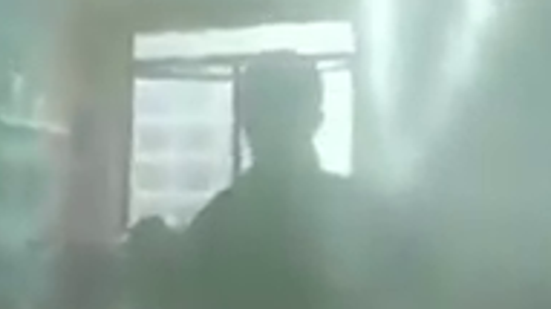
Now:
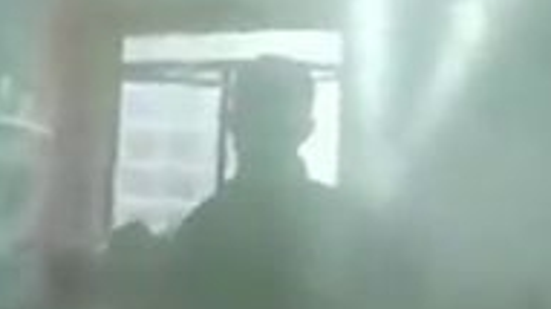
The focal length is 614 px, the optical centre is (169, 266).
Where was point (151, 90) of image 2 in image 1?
[163, 86]
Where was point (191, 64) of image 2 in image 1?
[202, 59]
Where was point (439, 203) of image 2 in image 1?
[449, 191]
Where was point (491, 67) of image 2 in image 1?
[496, 58]
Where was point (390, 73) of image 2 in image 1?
[398, 67]
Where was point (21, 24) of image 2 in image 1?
[41, 31]
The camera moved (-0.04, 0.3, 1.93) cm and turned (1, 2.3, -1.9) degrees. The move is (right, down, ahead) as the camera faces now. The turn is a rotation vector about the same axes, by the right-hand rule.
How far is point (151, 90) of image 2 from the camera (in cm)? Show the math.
Same point in image 1: (163, 86)
Lens distortion: small
Without the rotation = (163, 86) rotated by (-1, -2.3, 1.9) degrees = (144, 97)
Disparity in x = 144 - 151 = -7 px, too small to triangulate
Depth ≈ 42.5 cm
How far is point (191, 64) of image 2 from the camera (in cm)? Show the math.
Same point in image 1: (202, 59)
Lens distortion: too large to triangulate
Depth ≈ 41.4 cm
